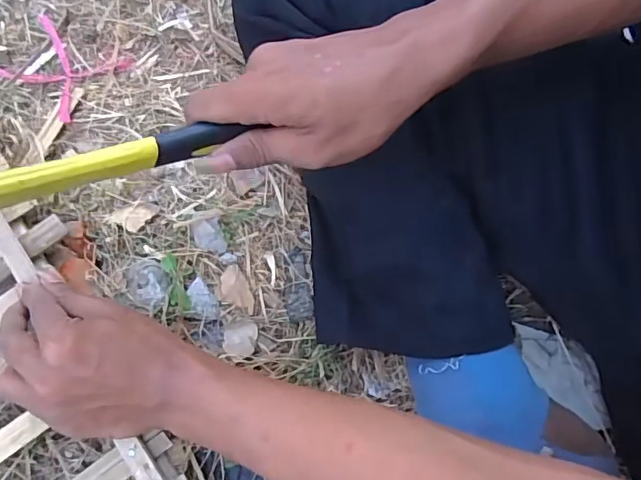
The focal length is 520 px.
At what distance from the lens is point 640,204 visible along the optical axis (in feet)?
1.10

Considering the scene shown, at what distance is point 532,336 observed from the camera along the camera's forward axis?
0.43m

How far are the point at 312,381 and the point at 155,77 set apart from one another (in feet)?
0.97

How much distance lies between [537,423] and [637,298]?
0.333 ft

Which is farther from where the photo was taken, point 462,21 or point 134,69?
point 134,69

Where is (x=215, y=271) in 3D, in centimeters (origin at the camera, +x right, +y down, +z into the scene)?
(-8.4, 2.5, 40.4)

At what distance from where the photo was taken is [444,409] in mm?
364

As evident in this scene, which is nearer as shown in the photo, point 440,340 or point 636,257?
point 636,257

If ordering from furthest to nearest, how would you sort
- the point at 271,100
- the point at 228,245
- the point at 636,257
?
the point at 228,245, the point at 636,257, the point at 271,100

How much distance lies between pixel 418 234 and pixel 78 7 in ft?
1.19

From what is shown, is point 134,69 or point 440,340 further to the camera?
point 134,69

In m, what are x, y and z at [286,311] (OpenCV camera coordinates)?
(-0.027, 0.056, 0.405)

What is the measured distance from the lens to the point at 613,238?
33.8 centimetres

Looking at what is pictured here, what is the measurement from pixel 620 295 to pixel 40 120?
45.0 cm

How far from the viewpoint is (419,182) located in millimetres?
371

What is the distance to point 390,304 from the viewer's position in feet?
1.24

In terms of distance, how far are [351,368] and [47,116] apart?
0.33 metres

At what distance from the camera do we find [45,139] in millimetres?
406

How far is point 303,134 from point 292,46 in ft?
0.16

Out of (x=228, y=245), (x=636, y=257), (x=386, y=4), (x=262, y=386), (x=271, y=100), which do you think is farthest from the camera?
(x=228, y=245)

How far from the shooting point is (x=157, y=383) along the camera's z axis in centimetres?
30.2

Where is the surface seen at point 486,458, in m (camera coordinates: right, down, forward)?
(0.075, 0.101, 0.248)

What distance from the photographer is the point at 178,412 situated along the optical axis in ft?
0.99
